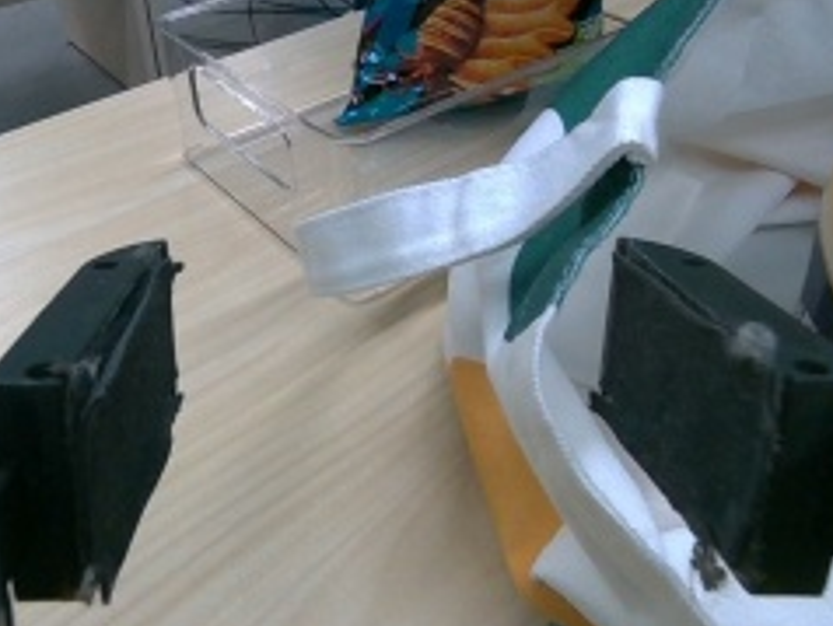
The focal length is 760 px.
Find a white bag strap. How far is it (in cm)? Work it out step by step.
Location: (421, 229)
Endpoints: (309, 275), (652, 125)
Size in the image = sqrt((652 - 309)^2 + (275 - 125)^2) = 374 px
True size ≈ 9.5 cm
Distance = focal length * true size / size in the image = 760 * 9.5 / 374 = 19.3 cm
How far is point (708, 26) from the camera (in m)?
0.28
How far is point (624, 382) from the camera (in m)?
0.10
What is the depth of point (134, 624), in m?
0.22
